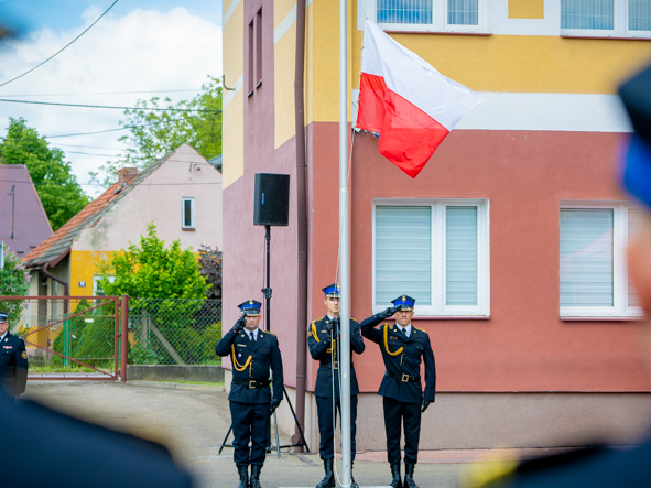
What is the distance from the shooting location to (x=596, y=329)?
12.5 metres

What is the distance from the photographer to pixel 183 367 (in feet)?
75.4

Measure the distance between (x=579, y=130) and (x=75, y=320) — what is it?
603 inches

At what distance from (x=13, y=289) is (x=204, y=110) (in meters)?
24.2

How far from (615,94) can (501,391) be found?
11.4 metres

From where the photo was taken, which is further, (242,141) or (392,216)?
(242,141)

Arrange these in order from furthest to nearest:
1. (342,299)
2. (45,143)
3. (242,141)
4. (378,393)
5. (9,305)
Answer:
(45,143), (9,305), (242,141), (378,393), (342,299)

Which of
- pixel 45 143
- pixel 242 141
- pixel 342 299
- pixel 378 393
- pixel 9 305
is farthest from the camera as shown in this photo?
pixel 45 143

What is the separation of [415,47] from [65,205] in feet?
185

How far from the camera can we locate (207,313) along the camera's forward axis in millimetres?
24064

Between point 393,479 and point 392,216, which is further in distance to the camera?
point 392,216

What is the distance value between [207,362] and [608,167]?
1379 cm

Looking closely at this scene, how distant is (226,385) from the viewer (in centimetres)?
1957

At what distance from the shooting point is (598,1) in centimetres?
1304

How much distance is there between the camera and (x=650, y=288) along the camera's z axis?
3.52ft

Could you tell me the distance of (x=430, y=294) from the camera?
495 inches

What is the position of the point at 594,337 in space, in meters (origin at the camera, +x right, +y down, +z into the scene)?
(3.52, 1.22, 12.47)

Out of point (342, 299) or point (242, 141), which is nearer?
point (342, 299)

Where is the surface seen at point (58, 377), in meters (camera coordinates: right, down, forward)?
(-6.36, 3.18, 22.74)

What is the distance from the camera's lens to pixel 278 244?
14307mm

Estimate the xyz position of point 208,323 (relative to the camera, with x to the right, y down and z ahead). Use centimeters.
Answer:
(-295, 201, 2411)

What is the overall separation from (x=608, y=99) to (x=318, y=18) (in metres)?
3.96

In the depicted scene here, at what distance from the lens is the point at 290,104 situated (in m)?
13.5
